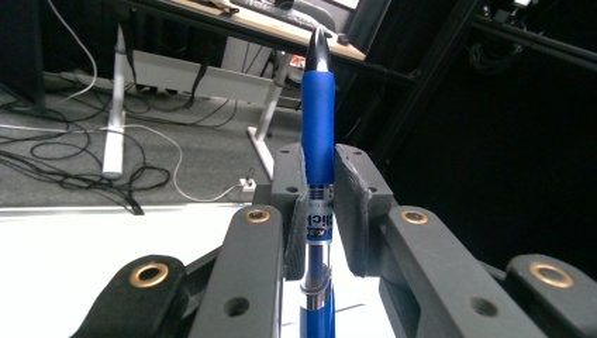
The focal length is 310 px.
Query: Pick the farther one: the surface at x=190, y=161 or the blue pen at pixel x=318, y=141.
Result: I'd go with the surface at x=190, y=161.
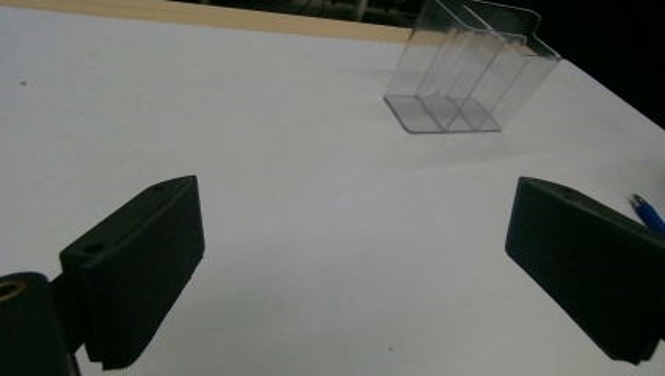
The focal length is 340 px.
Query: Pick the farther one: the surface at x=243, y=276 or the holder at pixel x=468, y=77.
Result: I'd go with the holder at pixel x=468, y=77.
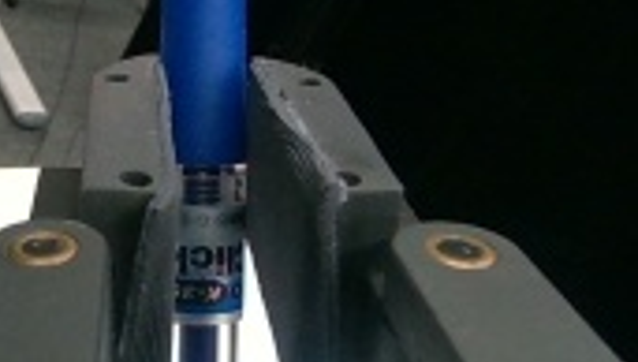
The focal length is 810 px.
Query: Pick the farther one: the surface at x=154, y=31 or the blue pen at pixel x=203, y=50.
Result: I'd go with the surface at x=154, y=31.
